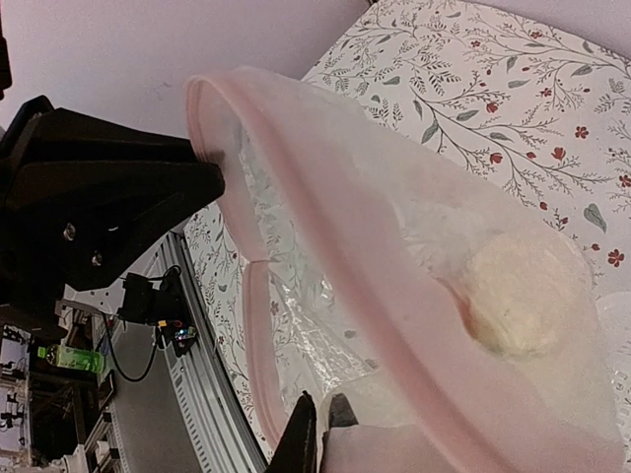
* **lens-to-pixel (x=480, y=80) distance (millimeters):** 376
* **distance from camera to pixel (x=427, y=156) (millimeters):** 387
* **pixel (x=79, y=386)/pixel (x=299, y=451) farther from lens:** pixel (x=79, y=386)
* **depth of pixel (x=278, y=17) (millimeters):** 576
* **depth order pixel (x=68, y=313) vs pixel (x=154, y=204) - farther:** pixel (x=68, y=313)
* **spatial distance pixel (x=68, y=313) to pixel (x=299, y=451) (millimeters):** 1515
